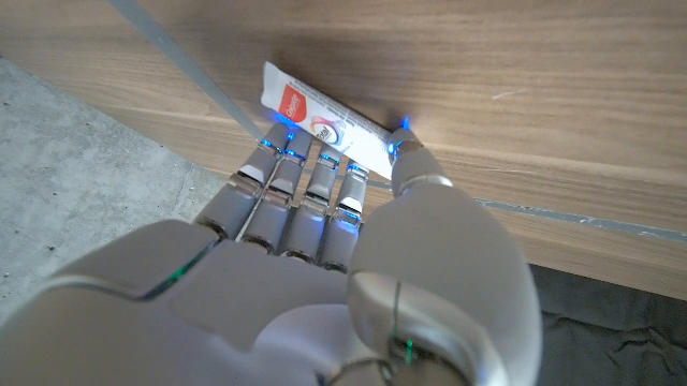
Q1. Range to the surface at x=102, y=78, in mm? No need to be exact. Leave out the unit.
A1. 197

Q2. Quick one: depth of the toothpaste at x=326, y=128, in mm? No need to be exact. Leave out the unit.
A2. 127

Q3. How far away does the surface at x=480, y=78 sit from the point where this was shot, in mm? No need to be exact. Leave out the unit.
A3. 97

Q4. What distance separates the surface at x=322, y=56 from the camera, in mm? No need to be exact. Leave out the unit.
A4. 109

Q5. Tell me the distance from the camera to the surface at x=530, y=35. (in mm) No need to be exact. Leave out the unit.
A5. 77

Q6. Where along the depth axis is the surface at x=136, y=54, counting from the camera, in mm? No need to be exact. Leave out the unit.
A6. 149

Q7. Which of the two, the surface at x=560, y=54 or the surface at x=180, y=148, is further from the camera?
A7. surface at x=180, y=148

